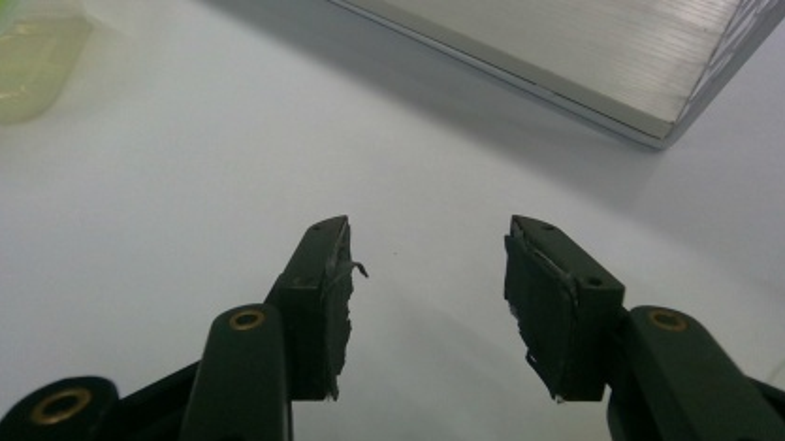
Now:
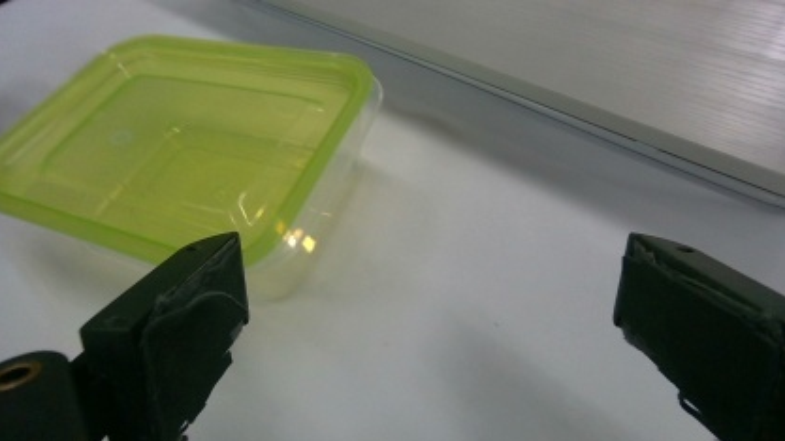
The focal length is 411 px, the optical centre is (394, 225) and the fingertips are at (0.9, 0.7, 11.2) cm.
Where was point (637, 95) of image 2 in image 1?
[539, 40]
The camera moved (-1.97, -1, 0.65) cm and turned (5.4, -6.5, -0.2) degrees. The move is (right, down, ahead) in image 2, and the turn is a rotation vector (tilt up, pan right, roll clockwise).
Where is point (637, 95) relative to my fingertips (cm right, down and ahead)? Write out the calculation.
Same point in image 1: (539, 40)
Lens distortion: small
With the camera's turn undone = (539, 40) rotated by (-5.4, 6.5, 0.2) degrees = (588, 78)
Shift in x = 588 - 637 = -49 px
Pixels from centre = 588 - 394 = 194 px
Depth = (focal length * move right - pixels from centre * move ahead) / shift = (411 * (-1.97) - 194 * 0.65) / (-49) = (-809.67 - 126.1) / (-49) = -935.77 / (-49) = 19.1 cm
Right of the camera = (x - centre x) * depth / focal length = (637 - 394) * 19.1 / 411 = 11.3 cm
Down from the camera = (y - centre y) * depth / focal length = (95 - 225) * 19.1 / 411 = -6.0 cm
Offset = (right, down, depth) - fingertips = (11.3, -6.0, 19.1) - (0.9, 0.7, 11.2) = (10.4, -6.7, 7.9) cm
Between the fingers? no
